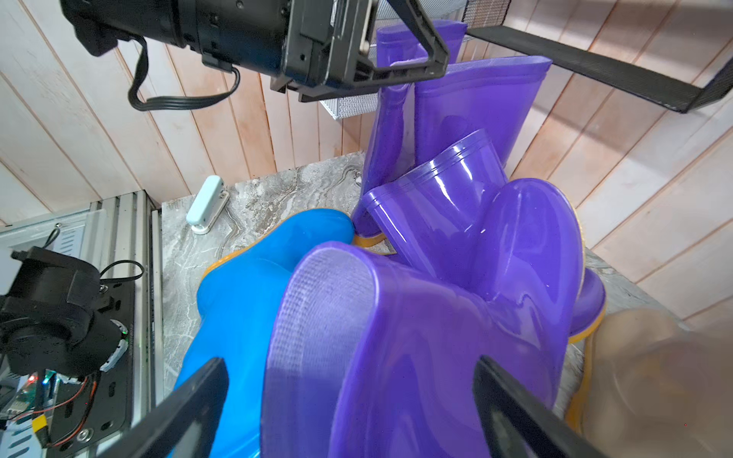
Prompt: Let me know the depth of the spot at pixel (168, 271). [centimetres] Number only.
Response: 41.1

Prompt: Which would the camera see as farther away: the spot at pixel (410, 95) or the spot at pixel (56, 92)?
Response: spot at pixel (56, 92)

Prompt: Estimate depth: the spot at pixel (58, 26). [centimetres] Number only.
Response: 35.3

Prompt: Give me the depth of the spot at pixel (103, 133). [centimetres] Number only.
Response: 45.0

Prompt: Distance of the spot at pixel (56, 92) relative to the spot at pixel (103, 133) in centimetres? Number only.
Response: 7.2

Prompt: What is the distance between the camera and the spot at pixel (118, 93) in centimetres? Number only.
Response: 42.6

